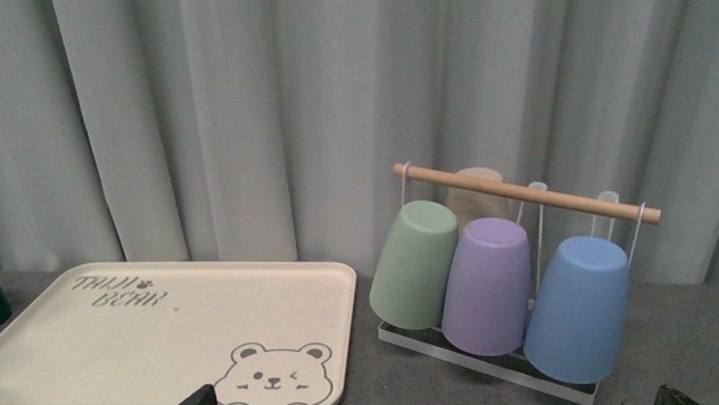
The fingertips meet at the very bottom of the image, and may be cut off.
[request] Does the cup rack at (524, 194) lie on the left-hand or right-hand side of the gripper?
[reply] right
[request] Would the gripper still be short of the cup rack at (524, 194) after advancing 76 cm in the direction it points? Write 1 for yes and 0 for no.
[reply] 0
